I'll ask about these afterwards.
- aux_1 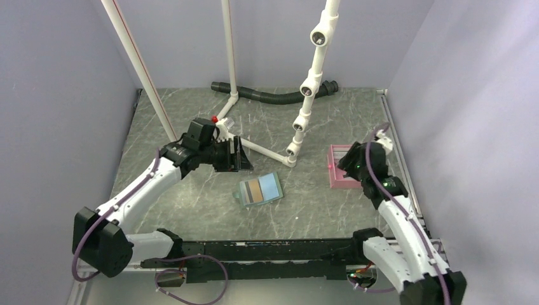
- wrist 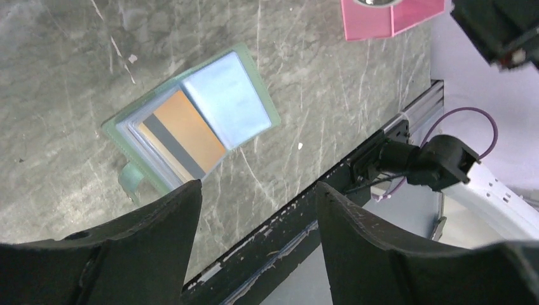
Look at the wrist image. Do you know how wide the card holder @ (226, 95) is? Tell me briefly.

To grasp the card holder @ (226, 95), the gripper must open about 102 mm.

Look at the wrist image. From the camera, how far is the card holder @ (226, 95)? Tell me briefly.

Measured from the camera, the card holder @ (226, 95) is 286 mm away.

